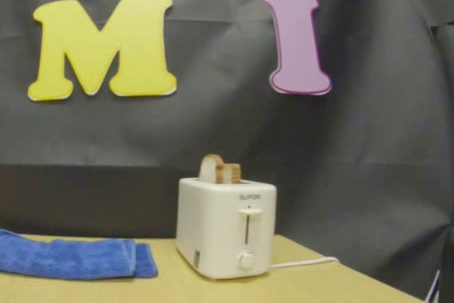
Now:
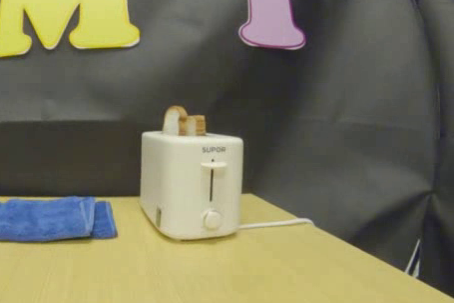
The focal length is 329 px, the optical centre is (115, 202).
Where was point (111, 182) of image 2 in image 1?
[148, 224]
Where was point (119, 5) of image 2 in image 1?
[156, 53]
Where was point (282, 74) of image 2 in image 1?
[310, 118]
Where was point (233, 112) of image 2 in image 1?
[265, 157]
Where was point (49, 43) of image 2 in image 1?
[90, 89]
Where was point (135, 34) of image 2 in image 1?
[172, 82]
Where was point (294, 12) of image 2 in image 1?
[321, 57]
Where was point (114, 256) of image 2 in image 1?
[155, 293]
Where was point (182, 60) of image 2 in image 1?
[216, 107]
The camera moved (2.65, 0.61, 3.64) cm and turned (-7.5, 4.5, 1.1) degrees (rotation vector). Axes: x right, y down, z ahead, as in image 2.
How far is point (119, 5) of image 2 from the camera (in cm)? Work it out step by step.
Same point in image 1: (156, 53)
Lens distortion: too large to triangulate
Estimated depth: about 60.6 cm
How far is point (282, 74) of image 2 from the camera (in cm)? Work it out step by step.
Same point in image 1: (310, 118)
Lens distortion: too large to triangulate
Estimated depth: about 59.7 cm
